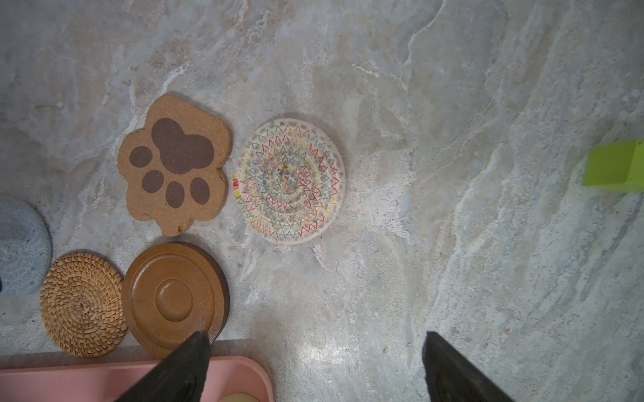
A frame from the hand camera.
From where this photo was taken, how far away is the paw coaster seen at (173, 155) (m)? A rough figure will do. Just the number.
0.23
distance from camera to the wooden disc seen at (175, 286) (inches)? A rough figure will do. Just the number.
9
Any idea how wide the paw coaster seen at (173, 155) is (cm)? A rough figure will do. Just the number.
12
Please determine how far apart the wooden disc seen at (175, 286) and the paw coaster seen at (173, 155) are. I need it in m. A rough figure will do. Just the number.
0.12
